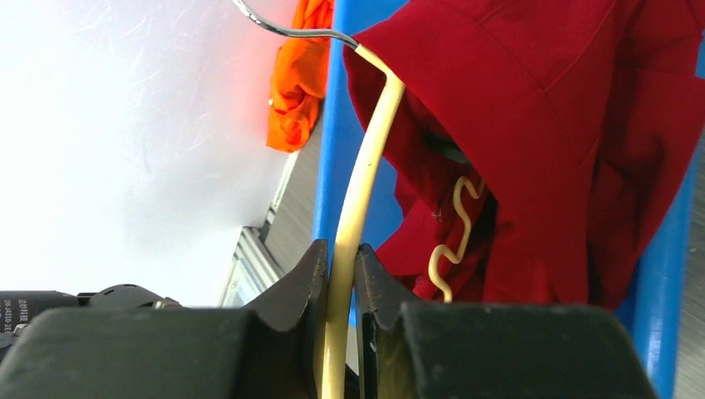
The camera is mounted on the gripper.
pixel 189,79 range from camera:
57.5 cm
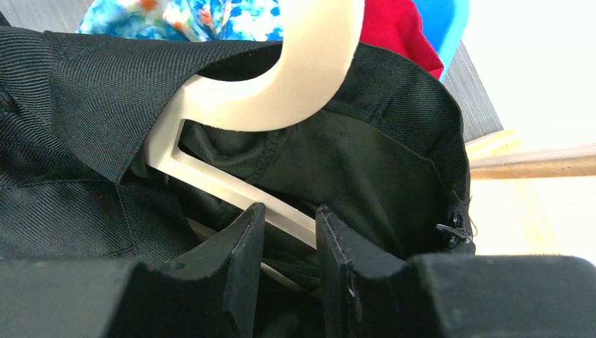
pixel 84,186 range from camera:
13.7 cm
